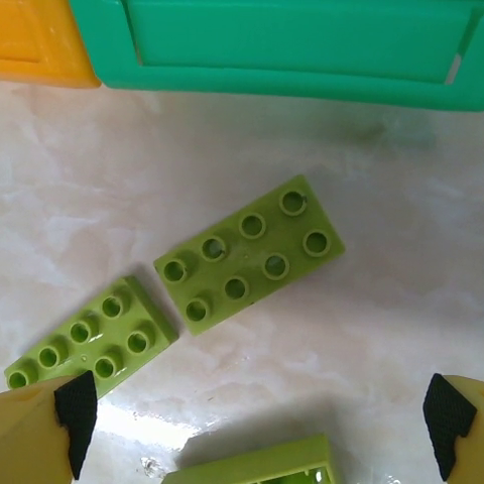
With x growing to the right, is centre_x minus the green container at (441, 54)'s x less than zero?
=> yes
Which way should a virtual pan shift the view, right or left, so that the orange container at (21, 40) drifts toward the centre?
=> left
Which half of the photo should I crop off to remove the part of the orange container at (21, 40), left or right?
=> left
